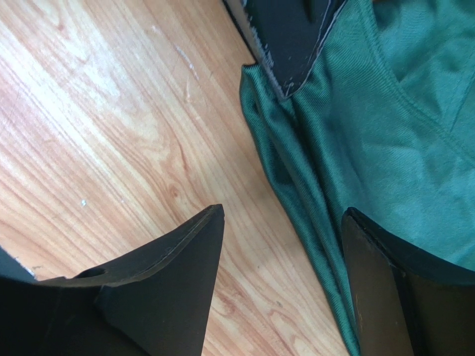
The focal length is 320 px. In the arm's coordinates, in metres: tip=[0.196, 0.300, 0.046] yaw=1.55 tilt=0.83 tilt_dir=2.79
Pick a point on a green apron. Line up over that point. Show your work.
Green apron: at (437, 130)
Going straight down, the gripper lands at: (262, 202)
Error right in the image: about 0.117 m
Error up in the image: about 0.040 m
Image right, in the arm's axes = (cos(yaw), sin(yaw)) = (cos(1.55), sin(1.55)) = (0.021, 1.000)
Image up, in the arm's axes = (-sin(yaw), cos(yaw)) = (-1.000, 0.021)
Move = error right * image right + error up * image up = 0.117 * (0.021, 1.000) + 0.040 * (-1.000, 0.021) = (-0.038, 0.118) m
Target = tip + move = (0.196, 0.300) + (-0.038, 0.118) = (0.158, 0.418) m
Distance to move = sqrt((-0.038)^2 + 0.118^2) = 0.124 m
Lined up before moving (within 0.02 m)? 0.124 >= 0.02, so no
